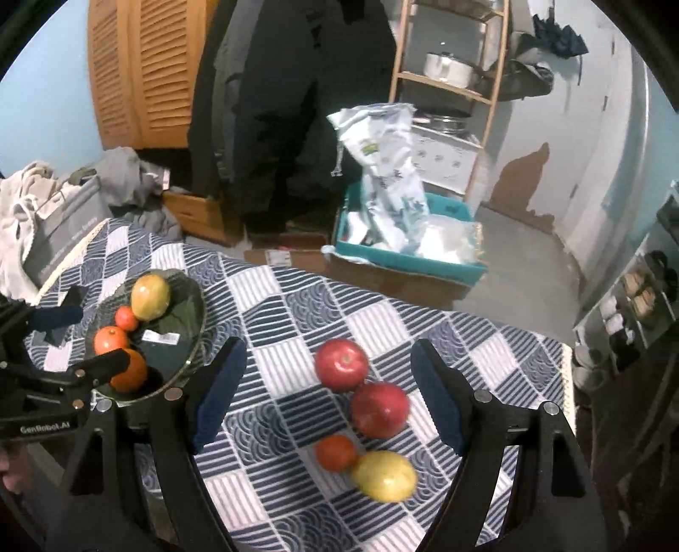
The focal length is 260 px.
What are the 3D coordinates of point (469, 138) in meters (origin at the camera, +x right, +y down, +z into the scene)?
(0.445, -0.430, 0.658)

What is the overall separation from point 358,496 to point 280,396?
167mm

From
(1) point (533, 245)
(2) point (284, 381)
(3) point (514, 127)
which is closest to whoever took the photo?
(2) point (284, 381)

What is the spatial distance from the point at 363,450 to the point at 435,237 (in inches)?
18.44

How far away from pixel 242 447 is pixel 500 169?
174.6 cm

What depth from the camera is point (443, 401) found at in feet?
0.247

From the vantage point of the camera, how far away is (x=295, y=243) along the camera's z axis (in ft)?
2.766

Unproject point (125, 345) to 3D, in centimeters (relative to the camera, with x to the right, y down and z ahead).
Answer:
(-31.6, 11.0, 30.7)

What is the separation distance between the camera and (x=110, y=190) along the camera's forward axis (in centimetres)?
64.3

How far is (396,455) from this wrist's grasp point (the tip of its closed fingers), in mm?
206

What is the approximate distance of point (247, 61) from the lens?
421 millimetres

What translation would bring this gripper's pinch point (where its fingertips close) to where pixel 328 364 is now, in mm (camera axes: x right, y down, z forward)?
(-1, 71, 173)

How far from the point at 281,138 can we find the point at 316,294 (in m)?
0.387

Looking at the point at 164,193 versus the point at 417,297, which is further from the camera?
the point at 164,193

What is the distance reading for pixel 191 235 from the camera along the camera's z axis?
3.394 feet

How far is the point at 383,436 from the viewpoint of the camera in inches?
9.93

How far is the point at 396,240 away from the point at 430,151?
0.305m

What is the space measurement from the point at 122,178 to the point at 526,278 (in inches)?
70.94

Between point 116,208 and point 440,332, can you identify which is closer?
point 440,332

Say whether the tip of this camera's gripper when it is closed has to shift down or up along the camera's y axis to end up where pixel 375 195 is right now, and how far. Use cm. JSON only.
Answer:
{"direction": "up", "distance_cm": 21.8}

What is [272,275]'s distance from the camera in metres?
0.426

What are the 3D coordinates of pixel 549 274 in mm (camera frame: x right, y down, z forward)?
(1237, -3, 1081)

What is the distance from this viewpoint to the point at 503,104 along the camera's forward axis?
0.676 m

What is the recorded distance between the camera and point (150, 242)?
468 mm

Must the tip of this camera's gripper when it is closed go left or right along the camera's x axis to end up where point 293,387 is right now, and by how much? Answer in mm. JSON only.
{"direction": "left", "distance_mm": 47}

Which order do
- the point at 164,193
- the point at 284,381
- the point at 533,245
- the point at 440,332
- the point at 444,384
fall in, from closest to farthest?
the point at 444,384 < the point at 284,381 < the point at 440,332 < the point at 164,193 < the point at 533,245

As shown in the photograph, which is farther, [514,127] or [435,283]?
[514,127]
